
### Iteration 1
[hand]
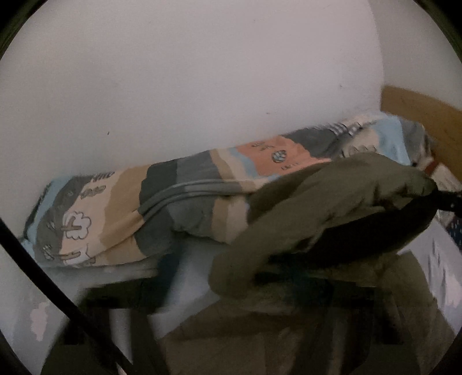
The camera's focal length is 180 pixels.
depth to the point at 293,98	0.698 m
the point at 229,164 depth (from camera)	0.490 m
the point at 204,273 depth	0.351 m

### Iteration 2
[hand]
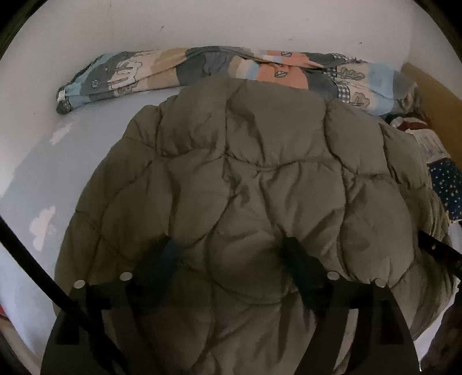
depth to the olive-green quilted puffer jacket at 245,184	0.126 m
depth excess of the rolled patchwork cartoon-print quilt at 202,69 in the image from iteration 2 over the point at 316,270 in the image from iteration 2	0.425 m
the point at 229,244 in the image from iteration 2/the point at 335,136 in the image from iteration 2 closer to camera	the point at 229,244 in the image from iteration 2
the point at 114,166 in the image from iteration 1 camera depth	0.719 m
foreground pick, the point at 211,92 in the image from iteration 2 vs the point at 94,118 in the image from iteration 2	the point at 211,92 in the image from iteration 2
